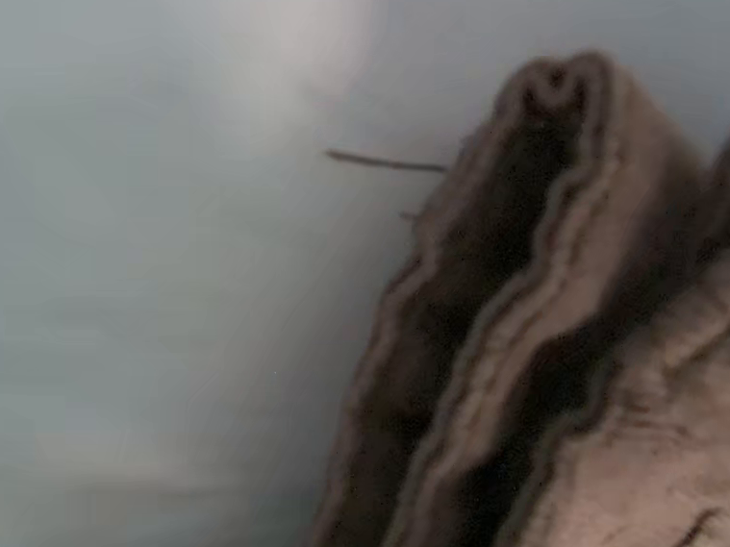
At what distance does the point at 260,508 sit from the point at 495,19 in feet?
0.212

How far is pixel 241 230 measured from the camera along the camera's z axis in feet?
0.224

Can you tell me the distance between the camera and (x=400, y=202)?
0.243 ft

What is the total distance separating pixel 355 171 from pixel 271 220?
1.0cm

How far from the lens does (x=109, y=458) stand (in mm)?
75

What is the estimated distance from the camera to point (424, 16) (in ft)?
0.212

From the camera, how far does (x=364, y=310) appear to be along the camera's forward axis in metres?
0.080

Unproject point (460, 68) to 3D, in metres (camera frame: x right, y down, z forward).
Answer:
(0.010, -0.020, 0.069)

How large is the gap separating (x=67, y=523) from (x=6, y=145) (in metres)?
0.043

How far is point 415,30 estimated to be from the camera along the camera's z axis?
65 mm

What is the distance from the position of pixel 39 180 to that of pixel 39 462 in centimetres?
3.0

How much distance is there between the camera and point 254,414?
8.1 centimetres

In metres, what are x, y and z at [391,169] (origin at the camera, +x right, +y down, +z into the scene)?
(0.003, -0.010, 0.072)

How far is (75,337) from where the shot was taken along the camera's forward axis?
0.067 metres

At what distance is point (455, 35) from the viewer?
0.219ft

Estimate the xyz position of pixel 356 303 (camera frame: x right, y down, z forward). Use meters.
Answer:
(-0.001, 0.004, 0.079)
